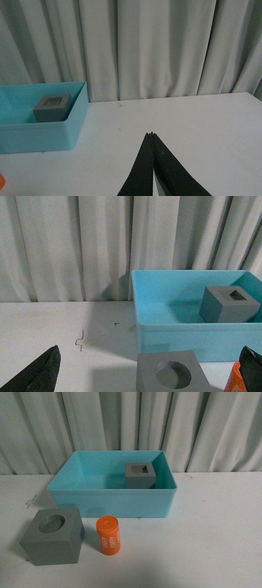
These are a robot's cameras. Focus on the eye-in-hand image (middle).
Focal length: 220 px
<question>How far left or right of the fingertips is the round-hole cube at pixel column 175, row 390?
A) 6 centimetres left B) 6 centimetres right</question>
<answer>B</answer>
<question>Give the along-axis distance from the fingertip plane to the round-hole cube at pixel column 175, row 390.
A) 6 centimetres B) 8 centimetres C) 11 centimetres D) 4 centimetres</question>
<answer>C</answer>
